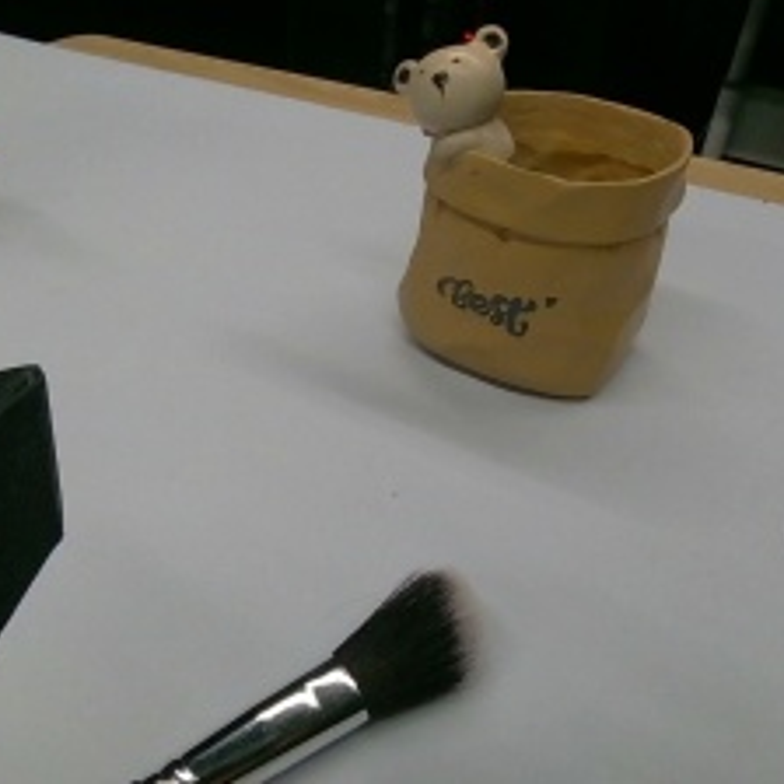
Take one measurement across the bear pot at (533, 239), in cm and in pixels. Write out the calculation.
True span ≈ 9.8 cm
Opposite edges: (461, 368), (553, 92)
Span in the image = √((553 - 461)² + (368 - 92)²) = 291 px
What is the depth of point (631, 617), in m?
0.183
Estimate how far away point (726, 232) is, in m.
0.345
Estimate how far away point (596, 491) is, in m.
0.216
